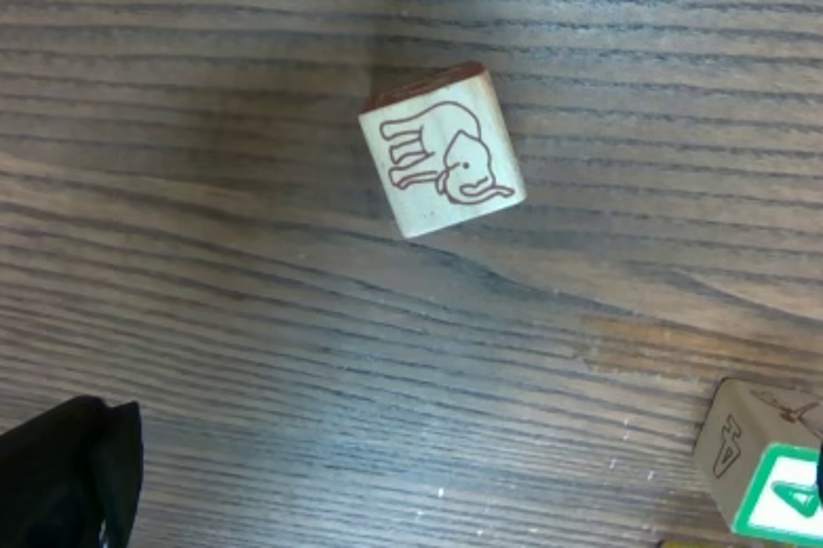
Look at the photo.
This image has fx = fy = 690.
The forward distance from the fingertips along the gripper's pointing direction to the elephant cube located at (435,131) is 69 mm.
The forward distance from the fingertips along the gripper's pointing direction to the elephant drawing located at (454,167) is 68 mm.
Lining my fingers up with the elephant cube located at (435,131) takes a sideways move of 3 mm left.
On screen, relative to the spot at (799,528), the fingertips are higher.
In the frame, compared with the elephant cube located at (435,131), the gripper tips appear lower.
